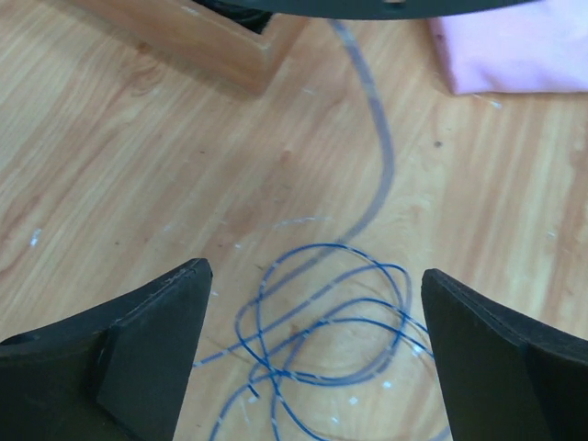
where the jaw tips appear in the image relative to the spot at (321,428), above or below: above
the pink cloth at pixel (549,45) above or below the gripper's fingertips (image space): above
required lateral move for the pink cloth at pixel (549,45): right
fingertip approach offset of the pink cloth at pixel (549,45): 20.1 cm
